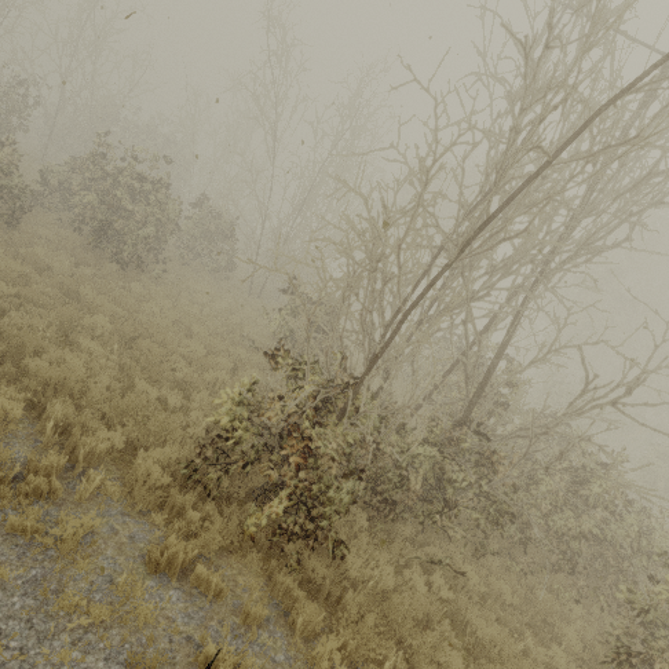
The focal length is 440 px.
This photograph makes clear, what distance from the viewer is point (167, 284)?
15166mm

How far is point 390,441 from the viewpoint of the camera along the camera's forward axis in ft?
26.9

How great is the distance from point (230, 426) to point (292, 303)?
6774 millimetres

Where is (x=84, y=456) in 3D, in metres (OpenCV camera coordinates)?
(-3.30, 1.62, 5.93)

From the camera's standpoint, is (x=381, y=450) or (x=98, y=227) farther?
(x=98, y=227)

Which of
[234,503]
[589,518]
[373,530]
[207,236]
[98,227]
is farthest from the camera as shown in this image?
[207,236]

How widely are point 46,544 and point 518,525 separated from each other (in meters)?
8.44

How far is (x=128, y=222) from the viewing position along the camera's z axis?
1389 cm

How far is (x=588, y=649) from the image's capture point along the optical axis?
7.46 meters

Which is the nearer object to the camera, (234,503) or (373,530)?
(234,503)

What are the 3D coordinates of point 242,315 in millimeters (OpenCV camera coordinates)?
(-3271, -641, 16042)

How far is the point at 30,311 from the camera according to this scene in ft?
30.7

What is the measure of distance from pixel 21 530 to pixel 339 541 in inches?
140

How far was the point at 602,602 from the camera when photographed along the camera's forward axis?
8245mm

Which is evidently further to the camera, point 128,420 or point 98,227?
point 98,227

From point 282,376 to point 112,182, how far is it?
12.0 m

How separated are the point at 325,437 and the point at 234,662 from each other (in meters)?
2.62

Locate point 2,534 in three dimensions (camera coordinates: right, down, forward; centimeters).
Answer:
(-337, 205, 457)

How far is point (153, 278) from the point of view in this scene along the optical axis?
15.3 m

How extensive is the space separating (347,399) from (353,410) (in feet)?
0.82

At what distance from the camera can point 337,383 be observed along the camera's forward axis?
22.1 feet

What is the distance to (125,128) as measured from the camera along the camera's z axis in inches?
1153

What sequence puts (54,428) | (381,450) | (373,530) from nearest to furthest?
(54,428) < (373,530) < (381,450)
